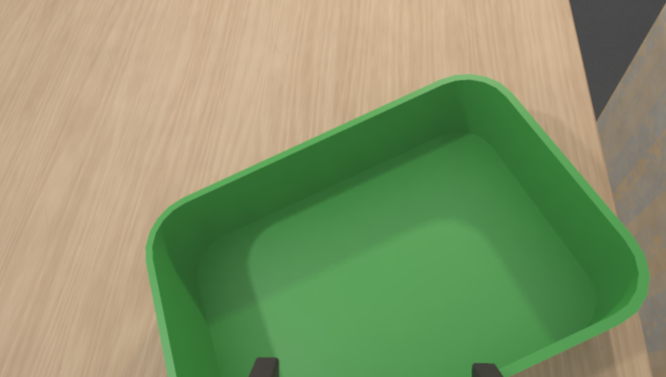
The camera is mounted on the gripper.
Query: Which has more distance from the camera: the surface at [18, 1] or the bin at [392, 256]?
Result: The surface at [18, 1].
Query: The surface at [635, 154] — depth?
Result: 99.7 cm.
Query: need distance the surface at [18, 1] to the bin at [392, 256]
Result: 66.5 cm.
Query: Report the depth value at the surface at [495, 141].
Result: 36.9 cm.
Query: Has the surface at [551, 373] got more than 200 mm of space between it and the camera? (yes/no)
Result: Yes.
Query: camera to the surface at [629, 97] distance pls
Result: 102.3 cm.
